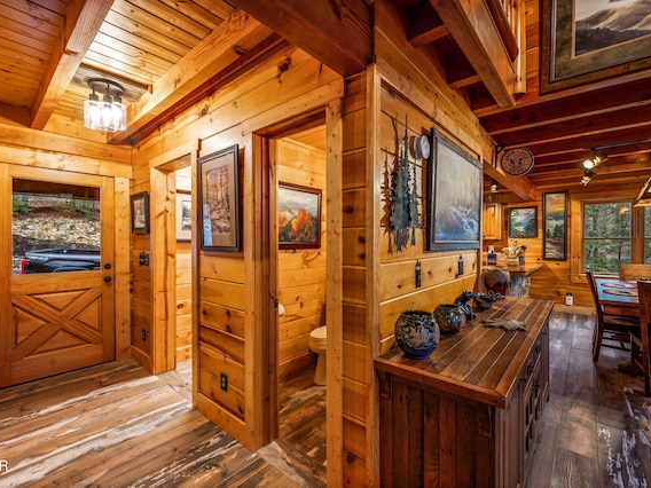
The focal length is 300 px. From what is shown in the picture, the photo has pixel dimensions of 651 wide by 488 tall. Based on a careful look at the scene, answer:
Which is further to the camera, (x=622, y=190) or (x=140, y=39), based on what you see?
(x=622, y=190)

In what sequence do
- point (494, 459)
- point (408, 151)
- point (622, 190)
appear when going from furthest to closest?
1. point (622, 190)
2. point (408, 151)
3. point (494, 459)

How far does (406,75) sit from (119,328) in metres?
3.67

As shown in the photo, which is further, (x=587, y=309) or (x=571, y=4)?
(x=587, y=309)

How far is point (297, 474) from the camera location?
1738 mm

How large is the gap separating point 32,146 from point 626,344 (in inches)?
278

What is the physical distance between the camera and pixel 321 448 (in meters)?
1.97

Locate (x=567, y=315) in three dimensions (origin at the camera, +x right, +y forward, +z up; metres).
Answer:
(4.21, 5.30, -1.25)

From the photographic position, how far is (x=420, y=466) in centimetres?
135

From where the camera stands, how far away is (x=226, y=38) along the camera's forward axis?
1751mm

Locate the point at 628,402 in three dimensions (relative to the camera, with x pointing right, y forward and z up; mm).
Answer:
(2477, 2496, -1298)

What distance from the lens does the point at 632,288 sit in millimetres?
3446

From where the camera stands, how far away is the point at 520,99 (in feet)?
7.66

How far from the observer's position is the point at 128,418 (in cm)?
227

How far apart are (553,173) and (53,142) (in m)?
6.58

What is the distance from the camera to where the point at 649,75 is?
6.34 ft

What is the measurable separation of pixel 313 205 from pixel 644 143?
386 cm

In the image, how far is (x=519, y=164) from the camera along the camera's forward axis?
3214mm

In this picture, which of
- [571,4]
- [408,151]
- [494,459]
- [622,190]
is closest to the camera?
[494,459]

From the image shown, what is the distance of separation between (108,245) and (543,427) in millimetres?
4262

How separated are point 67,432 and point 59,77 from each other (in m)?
2.44

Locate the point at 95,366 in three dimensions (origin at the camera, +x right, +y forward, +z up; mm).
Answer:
(-2423, 3174, -1287)

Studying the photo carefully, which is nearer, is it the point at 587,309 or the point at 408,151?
the point at 408,151
